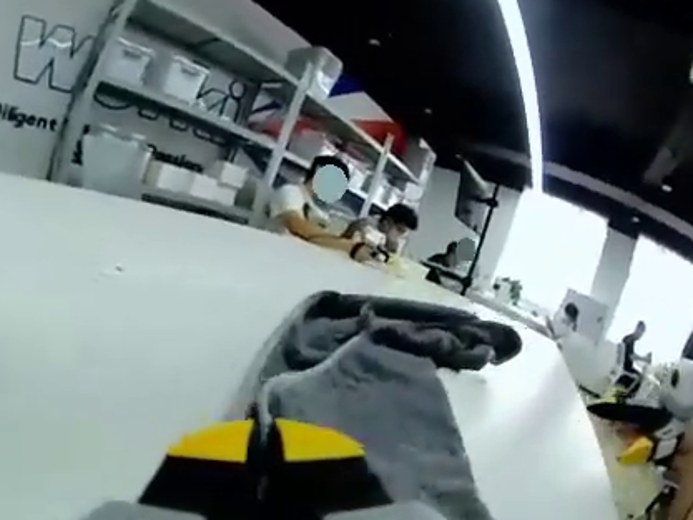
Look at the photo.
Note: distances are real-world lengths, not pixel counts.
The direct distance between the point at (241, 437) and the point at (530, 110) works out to 382 cm.
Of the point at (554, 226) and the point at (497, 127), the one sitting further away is the point at (554, 226).
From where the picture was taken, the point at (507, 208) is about 589 cm away.
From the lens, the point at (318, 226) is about 176 cm away.
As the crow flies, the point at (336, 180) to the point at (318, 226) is 35 cm.
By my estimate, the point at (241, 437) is 9 cm from the camera.
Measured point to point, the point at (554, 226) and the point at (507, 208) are 96 cm apart.
